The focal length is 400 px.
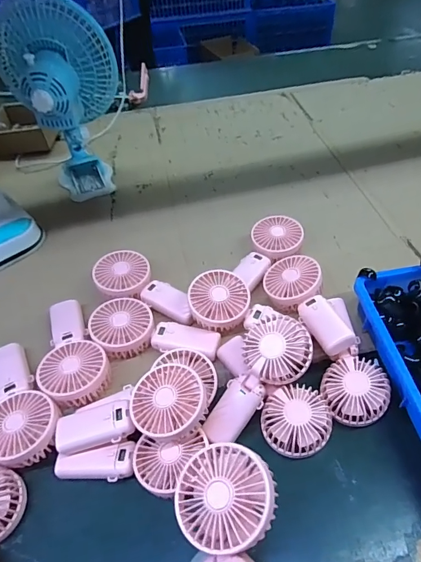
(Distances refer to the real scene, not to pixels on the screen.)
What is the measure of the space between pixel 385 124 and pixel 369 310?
650 millimetres

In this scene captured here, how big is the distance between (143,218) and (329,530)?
61.2 centimetres

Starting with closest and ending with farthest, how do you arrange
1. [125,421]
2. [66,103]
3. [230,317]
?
[125,421]
[230,317]
[66,103]

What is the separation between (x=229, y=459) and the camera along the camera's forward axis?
34.1cm

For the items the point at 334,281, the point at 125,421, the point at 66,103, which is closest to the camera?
the point at 125,421

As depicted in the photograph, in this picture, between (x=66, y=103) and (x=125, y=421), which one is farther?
(x=66, y=103)

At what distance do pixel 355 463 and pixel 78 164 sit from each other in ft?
2.475

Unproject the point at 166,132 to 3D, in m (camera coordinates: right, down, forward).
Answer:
(-0.102, -0.352, 1.037)

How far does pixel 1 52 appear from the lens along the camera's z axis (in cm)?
79.7

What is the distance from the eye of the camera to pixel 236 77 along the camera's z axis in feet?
5.315

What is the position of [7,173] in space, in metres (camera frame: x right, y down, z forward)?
(-0.436, -0.224, 0.944)

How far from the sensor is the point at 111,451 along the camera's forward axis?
478mm

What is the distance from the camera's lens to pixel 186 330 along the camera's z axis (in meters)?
0.572

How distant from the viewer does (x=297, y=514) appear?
43.1cm

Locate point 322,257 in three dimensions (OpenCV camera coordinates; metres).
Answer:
(0.197, -0.038, 0.694)

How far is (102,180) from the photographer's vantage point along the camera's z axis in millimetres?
892

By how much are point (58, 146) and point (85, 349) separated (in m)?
0.639

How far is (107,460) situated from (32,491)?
9.9cm

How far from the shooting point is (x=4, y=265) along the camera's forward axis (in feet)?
2.391

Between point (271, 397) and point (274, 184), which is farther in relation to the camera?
point (274, 184)

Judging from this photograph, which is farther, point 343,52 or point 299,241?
point 343,52

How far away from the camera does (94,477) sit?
1.513 ft

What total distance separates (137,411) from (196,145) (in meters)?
0.705
